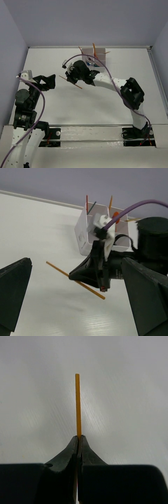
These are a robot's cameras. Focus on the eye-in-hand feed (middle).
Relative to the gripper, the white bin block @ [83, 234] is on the right.
